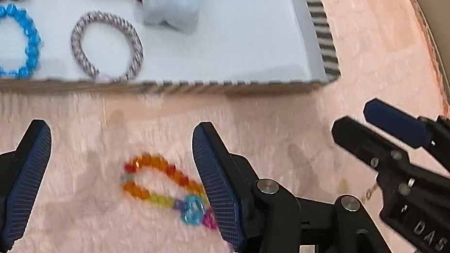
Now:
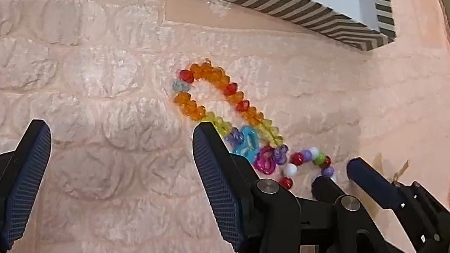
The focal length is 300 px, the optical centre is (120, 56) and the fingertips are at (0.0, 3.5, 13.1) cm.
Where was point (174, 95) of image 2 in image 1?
[123, 185]
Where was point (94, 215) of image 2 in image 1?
out of view
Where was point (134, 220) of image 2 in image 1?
out of view
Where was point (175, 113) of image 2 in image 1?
[125, 197]
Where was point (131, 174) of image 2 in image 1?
[99, 245]
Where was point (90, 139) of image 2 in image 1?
[64, 225]
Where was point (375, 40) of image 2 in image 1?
[318, 85]
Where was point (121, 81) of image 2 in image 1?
[79, 181]
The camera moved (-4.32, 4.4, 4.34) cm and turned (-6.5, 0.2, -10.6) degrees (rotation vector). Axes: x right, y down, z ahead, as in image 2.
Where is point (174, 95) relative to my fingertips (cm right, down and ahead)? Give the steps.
Match in image 1: (123, 185)
Lens distortion: small
Without the rotation = (123, 185) rotated by (6.5, -0.2, 10.6) degrees = (102, 145)
Shift in x = 102 - 174 = -72 px
Pixels from centre = 102 - 120 = -18 px
Depth = (focal length * move right - pixels from centre * move ahead) / shift = (300 * (-4.32) - (-18) * 4.34) / (-72) = (-1296 - (-78.12)) / (-72) = -1217.88 / (-72) = 16.9 cm
Right of the camera = (x - centre x) * depth / focal length = (174 - 120) * 16.9 / 300 = 3.0 cm
Down from the camera = (y - centre y) * depth / focal length = (95 - 56) * 16.9 / 300 = 2.2 cm
Offset = (right, down, depth) - fingertips = (3.0, 2.2, 16.9) - (0.0, 3.5, 13.1) = (3.0, -1.3, 3.8) cm
Between the fingers? no
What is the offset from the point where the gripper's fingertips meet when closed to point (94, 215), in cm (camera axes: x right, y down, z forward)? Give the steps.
Match in image 1: out of view, so can't triangulate
Depth by eye: about 14.0 cm
Right of the camera: about -1.4 cm
Down from the camera: about 8.2 cm
Offset = (right, down, depth) - fingertips = (-1.4, 8.2, 14.0) - (0.0, 3.5, 13.1) = (-1.4, 4.7, 0.9) cm
Between the fingers? no
